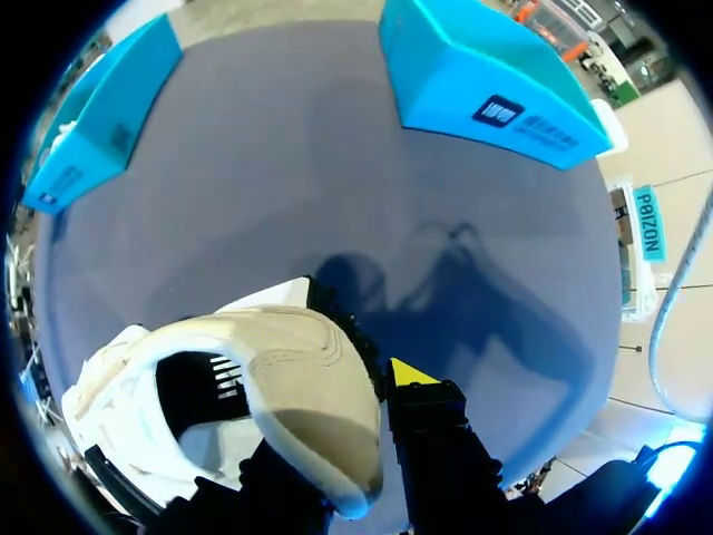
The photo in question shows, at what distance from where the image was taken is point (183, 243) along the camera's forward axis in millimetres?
193

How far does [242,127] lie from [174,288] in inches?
7.98

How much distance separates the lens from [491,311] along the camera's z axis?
261mm

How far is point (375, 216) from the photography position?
0.780 feet

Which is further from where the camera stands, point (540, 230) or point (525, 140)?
point (540, 230)

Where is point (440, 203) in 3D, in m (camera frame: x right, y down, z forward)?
(0.079, -0.081, 0.254)

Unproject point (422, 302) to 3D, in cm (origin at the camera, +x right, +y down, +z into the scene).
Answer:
(5.4, 3.0, 24.3)

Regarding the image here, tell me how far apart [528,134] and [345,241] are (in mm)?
299

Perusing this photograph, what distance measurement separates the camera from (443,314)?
247 millimetres

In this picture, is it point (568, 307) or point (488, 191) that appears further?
point (568, 307)

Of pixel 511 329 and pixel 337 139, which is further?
pixel 511 329

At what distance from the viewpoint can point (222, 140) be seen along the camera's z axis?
0.206 metres

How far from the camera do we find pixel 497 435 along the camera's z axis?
0.257m

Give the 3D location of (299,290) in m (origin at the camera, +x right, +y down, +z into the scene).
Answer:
(-0.039, 0.009, 0.120)

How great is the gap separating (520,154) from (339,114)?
11.47 inches

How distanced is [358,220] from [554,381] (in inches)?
16.48

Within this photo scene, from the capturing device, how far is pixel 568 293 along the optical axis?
0.301m

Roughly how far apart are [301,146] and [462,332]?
28.0cm

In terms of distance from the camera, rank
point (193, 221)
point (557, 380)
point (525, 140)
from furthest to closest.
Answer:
1. point (557, 380)
2. point (525, 140)
3. point (193, 221)

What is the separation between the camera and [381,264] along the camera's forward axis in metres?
0.236

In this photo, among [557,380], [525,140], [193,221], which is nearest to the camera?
[193,221]

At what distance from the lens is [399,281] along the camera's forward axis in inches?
9.40

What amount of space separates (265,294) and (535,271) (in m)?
0.338
